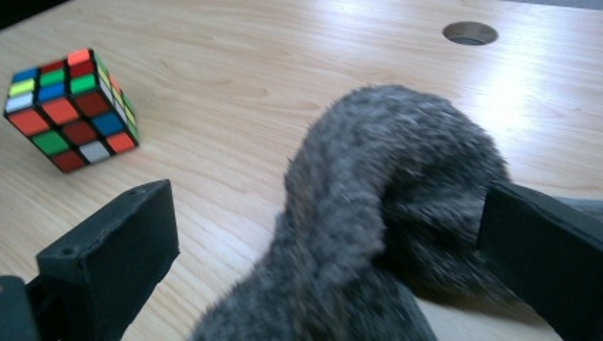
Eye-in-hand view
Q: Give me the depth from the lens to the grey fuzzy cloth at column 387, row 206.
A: 0.132 meters
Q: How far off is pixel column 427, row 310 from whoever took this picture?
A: 0.145 meters
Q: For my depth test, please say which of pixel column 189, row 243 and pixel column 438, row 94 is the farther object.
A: Pixel column 438, row 94
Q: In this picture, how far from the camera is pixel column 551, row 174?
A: 0.187 meters
